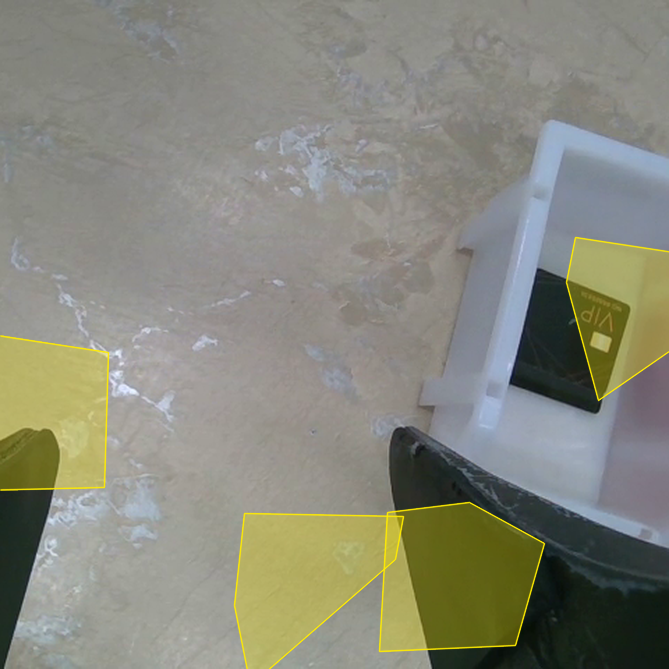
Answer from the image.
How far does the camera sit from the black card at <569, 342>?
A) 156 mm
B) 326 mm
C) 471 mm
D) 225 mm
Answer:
B
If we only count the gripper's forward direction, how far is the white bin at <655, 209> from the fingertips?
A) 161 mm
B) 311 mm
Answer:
A
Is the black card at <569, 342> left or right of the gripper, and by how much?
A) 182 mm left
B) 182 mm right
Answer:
B
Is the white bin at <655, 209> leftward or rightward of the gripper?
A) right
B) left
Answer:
A
